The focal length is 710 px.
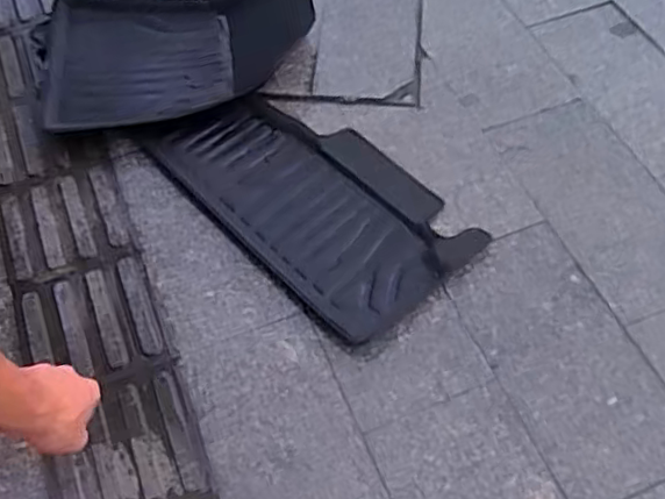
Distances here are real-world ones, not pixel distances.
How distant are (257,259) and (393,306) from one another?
33.5cm

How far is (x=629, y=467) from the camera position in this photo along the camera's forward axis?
1.357 meters

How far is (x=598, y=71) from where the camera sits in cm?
194.3

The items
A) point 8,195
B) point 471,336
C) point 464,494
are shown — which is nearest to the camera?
point 464,494

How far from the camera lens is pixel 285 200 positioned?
1.731m

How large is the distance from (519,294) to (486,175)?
330mm

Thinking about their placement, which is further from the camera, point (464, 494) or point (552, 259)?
point (552, 259)

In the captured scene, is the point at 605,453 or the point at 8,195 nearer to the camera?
the point at 605,453

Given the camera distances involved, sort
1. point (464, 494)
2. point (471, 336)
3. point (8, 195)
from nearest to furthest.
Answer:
point (464, 494) → point (471, 336) → point (8, 195)

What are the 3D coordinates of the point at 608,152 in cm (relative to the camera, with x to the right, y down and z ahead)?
(68.2, -23.8, 178.1)

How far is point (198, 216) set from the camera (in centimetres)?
172.5

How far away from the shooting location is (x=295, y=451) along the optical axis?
4.532ft

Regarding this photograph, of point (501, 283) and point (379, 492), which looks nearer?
point (379, 492)

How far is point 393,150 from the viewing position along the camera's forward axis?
1.817 meters

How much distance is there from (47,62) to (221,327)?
1.105 m

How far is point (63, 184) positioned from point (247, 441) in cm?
85.2

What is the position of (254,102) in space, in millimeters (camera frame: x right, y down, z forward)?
(-209, -389, 1882)

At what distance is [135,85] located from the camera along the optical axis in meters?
1.959

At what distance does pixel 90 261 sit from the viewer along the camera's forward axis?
163.9cm

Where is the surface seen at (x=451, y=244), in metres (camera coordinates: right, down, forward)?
(0.273, -0.010, 1.639)

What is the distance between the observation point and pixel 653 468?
53.27 inches

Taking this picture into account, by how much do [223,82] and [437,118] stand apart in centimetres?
59.2

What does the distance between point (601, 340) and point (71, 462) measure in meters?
1.118
